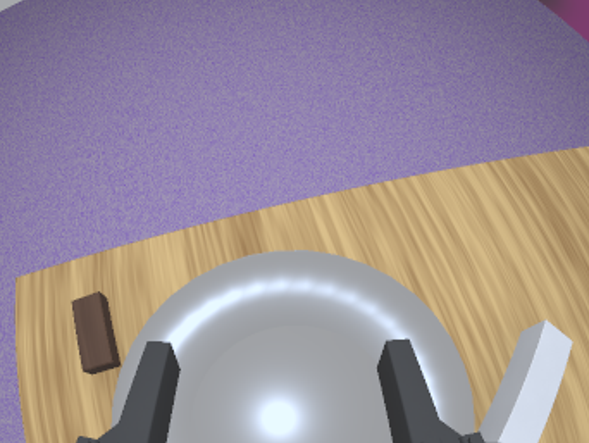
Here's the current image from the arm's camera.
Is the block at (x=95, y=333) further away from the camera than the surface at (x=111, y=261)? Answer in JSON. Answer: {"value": false}
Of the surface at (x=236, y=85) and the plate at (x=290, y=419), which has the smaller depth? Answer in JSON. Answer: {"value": "plate at (x=290, y=419)"}
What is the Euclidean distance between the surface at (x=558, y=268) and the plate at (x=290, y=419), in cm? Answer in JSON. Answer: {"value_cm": 30.1}
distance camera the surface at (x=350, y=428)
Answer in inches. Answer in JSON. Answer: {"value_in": 8.2}
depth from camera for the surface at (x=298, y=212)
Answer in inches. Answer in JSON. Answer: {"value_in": 11.9}
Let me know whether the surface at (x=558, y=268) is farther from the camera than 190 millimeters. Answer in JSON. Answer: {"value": true}
